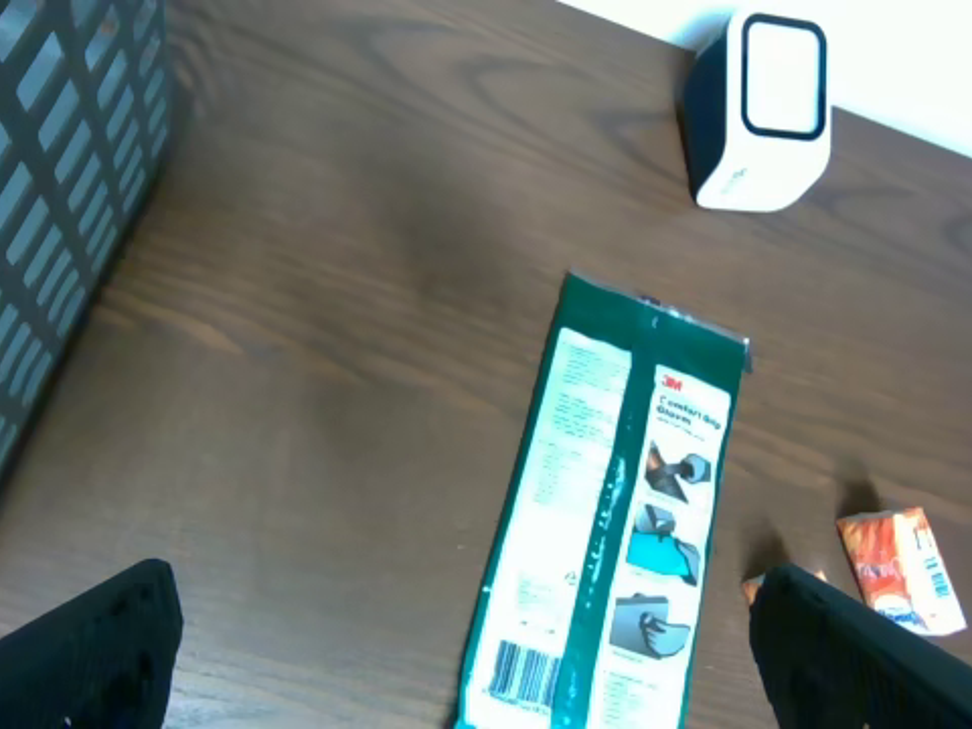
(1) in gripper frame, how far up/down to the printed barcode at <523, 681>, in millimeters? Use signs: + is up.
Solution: -244
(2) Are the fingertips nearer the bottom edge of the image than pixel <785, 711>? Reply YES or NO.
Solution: NO
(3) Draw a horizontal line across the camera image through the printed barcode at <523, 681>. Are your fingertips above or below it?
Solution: above
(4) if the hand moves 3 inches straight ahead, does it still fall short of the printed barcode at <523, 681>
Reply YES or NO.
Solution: YES
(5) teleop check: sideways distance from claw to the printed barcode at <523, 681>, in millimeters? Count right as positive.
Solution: +33
